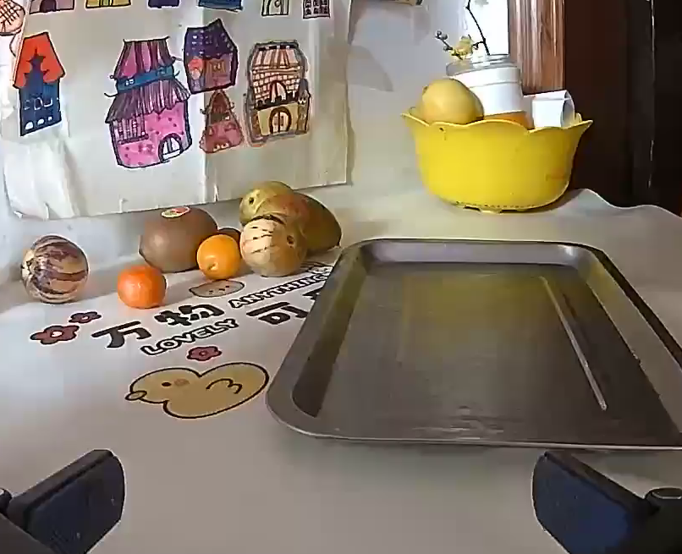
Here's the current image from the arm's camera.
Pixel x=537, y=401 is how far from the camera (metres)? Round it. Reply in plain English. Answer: The estimated depth of pixel x=537, y=401 from the camera is 0.29 metres.
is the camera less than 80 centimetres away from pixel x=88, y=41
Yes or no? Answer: Yes
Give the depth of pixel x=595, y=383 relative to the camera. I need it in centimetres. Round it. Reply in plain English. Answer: Pixel x=595, y=383 appears at a camera distance of 30 centimetres.
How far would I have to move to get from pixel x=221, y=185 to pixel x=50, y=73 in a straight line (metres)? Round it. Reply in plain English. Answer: distance from pixel x=221, y=185 to pixel x=50, y=73 is roughly 0.19 metres
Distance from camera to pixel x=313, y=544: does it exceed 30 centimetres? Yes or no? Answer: No
